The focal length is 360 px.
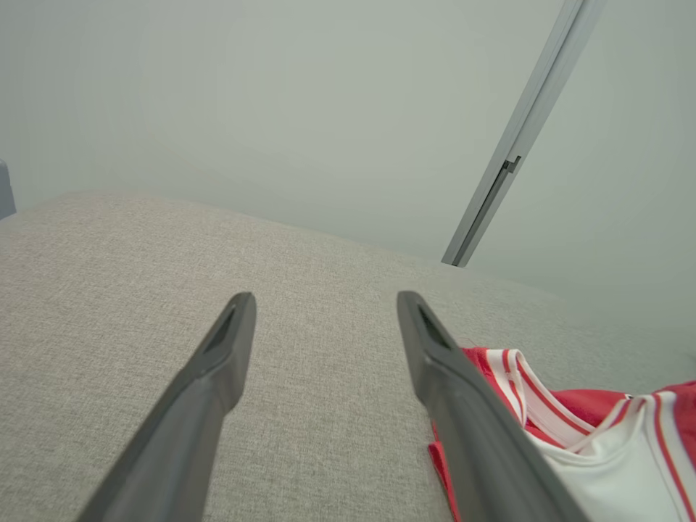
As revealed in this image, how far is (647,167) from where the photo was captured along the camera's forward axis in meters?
0.726

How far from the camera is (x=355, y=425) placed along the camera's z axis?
0.216 meters

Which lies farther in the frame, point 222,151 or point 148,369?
point 222,151

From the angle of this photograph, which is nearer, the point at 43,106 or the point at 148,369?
the point at 148,369

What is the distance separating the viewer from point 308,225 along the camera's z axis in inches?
29.97

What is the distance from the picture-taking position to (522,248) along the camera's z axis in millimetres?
812

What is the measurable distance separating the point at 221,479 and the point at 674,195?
98.8 centimetres

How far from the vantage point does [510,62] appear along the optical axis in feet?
2.080

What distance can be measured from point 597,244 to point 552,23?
1.537ft

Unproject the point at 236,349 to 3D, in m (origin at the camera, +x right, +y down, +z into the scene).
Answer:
(-0.026, 0.021, 0.080)

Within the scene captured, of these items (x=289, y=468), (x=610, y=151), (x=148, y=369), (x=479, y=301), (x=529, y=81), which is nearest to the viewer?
(x=289, y=468)

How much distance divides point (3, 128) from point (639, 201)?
1299 millimetres

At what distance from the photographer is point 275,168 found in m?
0.704

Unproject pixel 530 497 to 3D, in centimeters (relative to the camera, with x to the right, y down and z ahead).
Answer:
(2.8, 3.6, 5.2)

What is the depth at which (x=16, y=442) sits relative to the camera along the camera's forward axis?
15.6 centimetres

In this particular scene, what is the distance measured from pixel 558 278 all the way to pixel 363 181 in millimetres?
526

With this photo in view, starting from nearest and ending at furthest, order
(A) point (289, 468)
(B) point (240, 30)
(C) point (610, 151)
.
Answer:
(A) point (289, 468), (B) point (240, 30), (C) point (610, 151)

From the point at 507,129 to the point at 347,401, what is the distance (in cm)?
64.7

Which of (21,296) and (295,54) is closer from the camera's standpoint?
(21,296)

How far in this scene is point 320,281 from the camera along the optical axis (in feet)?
1.143

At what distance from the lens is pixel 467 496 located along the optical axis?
2.37 inches

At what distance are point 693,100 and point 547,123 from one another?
27.8cm

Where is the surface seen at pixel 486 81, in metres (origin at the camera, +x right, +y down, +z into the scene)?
(0.247, -0.320, 0.646)
